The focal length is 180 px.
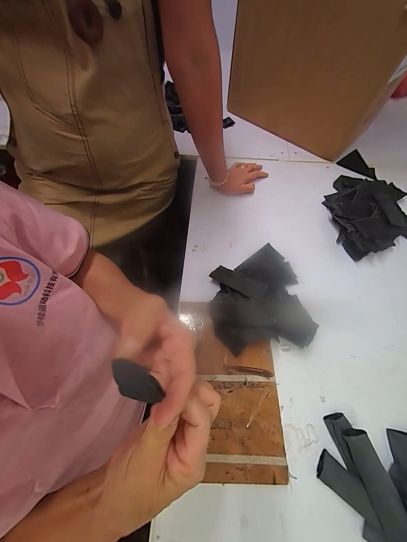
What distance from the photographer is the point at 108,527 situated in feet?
0.423

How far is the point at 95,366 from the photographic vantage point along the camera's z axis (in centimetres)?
23.1

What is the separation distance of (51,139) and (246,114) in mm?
767

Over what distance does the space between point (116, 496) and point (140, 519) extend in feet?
0.072

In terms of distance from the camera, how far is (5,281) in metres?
0.170

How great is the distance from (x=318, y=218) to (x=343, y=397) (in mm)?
405

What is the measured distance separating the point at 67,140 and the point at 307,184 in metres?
0.601

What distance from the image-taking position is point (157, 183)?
0.514m

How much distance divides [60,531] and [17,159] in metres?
0.642

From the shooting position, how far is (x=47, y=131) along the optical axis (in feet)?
1.124

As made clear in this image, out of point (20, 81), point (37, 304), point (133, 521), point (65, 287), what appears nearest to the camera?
point (133, 521)

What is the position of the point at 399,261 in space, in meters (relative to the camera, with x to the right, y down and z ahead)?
(0.475, -0.022, 0.441)

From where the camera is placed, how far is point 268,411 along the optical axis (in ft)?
0.994

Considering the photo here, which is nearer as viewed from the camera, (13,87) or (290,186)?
(13,87)

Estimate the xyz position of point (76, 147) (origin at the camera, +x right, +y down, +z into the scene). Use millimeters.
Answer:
(-254, -246, 363)

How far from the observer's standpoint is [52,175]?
0.446m

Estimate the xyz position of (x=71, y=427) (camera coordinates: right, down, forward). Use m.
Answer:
(-0.146, 0.174, 0.202)

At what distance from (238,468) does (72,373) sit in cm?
27.9

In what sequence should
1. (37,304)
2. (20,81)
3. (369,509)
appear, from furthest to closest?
1. (20,81)
2. (369,509)
3. (37,304)

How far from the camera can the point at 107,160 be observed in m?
0.397

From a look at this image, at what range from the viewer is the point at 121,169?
42.6 centimetres

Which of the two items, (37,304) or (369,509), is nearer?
(37,304)

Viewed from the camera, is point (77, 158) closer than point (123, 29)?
No
